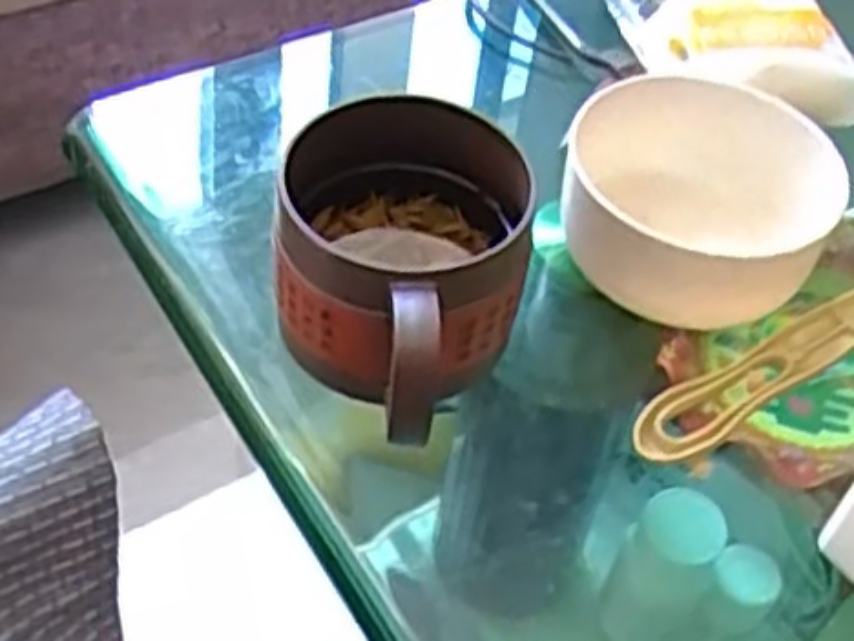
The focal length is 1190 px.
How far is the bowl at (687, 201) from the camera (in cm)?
49.7
